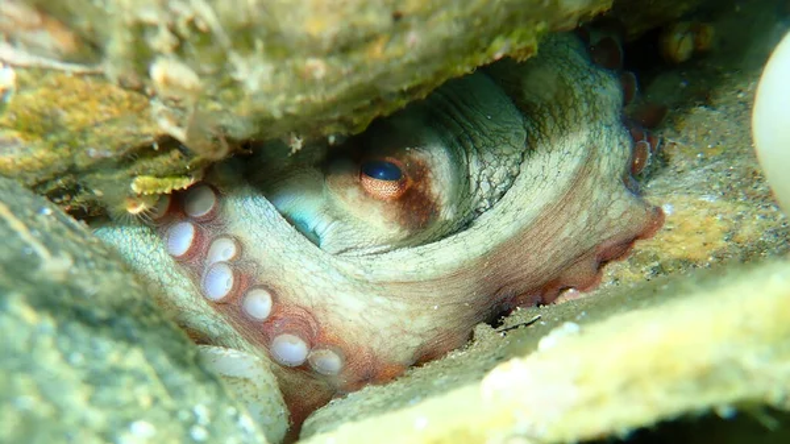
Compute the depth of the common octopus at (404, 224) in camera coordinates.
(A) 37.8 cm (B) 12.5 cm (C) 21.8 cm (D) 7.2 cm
C
